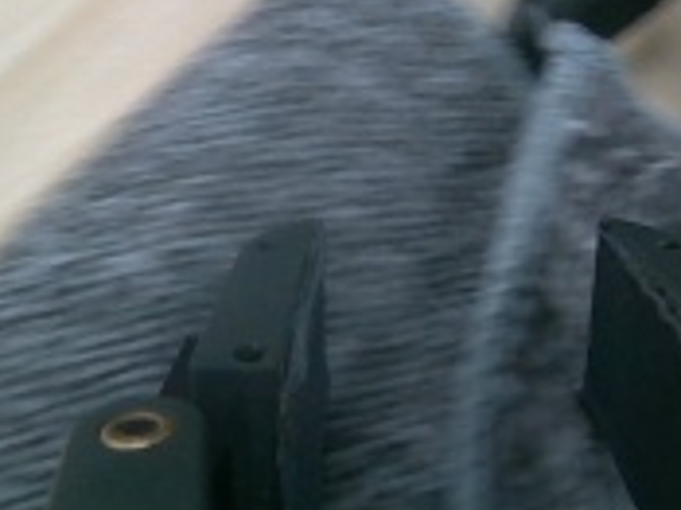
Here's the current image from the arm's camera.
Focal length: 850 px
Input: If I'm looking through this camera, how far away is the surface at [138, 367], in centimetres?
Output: around 10.1 centimetres
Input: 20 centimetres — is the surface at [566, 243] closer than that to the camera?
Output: yep
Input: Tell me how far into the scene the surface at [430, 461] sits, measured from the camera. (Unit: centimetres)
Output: around 10.2 centimetres
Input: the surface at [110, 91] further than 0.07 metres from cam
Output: yep
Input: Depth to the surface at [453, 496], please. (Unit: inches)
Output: around 3.9 inches
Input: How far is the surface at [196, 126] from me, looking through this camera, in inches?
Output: around 5.1 inches
